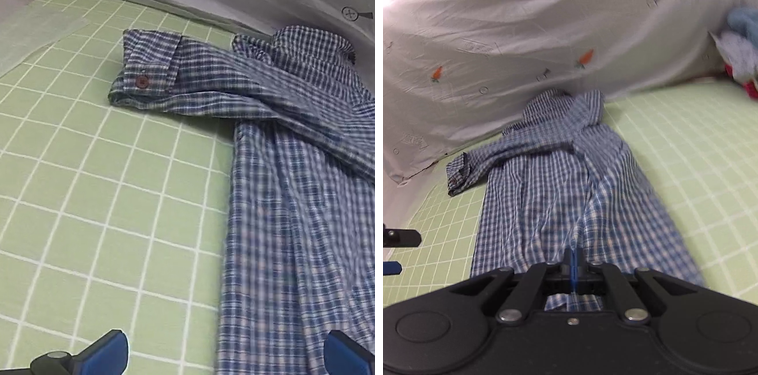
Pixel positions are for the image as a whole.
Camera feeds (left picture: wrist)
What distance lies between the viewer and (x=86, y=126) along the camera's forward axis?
1.141ft

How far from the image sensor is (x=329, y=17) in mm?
529

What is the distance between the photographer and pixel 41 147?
1.035ft

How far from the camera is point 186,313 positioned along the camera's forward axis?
25.5cm

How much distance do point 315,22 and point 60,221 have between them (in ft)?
1.674

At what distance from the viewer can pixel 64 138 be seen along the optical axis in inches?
12.97

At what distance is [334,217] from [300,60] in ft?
0.916

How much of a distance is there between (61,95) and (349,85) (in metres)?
0.454

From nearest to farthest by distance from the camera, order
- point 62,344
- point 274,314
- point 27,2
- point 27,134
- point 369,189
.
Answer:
point 62,344 → point 274,314 → point 27,134 → point 369,189 → point 27,2

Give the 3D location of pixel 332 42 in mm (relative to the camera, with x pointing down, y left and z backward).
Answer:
(-249, -230, -540)

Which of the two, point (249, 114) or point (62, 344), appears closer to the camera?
point (62, 344)

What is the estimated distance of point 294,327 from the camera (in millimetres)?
258

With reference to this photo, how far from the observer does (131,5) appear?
558 millimetres

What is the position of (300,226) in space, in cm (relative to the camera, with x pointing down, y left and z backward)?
(3.2, -9.7, -30.4)

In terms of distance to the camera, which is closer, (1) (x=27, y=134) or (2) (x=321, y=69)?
(1) (x=27, y=134)

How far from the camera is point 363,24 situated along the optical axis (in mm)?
514

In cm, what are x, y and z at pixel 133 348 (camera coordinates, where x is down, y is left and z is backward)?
(10.7, 3.9, -22.7)

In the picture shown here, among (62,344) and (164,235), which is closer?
(62,344)

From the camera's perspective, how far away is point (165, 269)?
0.897 feet

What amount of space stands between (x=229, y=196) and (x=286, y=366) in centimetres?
16.3

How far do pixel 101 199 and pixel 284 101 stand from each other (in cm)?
22.4

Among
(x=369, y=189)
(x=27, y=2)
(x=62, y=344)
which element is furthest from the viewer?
(x=27, y=2)

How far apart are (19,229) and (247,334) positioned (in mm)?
189
